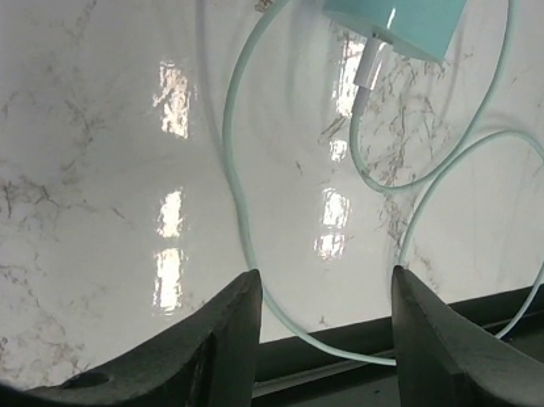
Query: From the camera, how far is point x=439, y=240 (centimeters)?
Result: 26.2 centimeters
Query: How far from the camera would you say point x=96, y=380 is (centimeters)?
Result: 7.8 centimeters
Query: What is the direct line distance between point x=376, y=217 and point x=96, y=380 (centimeters)?
Result: 17.7 centimeters
Query: Taking point x=197, y=244 as the reference, how far behind it is point x=376, y=217 in depth (centimeters)?
Result: 3.7 centimeters
Query: From where this photo was taken, how far away is point x=118, y=87 (centimeters)?
Result: 17.1 centimeters
Query: How far from the camera would you say point x=70, y=137 is (centimeters)?
Result: 16.9 centimeters
